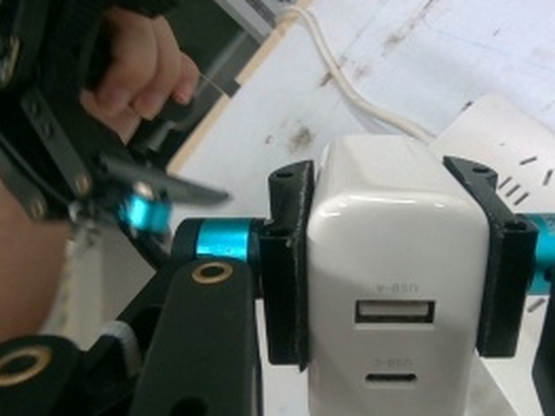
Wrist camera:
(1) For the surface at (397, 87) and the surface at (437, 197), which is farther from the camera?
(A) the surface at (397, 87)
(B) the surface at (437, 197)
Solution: A
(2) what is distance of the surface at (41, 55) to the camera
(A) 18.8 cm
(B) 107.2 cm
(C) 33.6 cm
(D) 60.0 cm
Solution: A
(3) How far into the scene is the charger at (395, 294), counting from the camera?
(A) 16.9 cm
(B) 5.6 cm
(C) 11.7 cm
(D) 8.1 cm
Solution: D
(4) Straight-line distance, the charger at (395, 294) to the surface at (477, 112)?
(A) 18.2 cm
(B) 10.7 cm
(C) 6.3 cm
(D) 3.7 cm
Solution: A
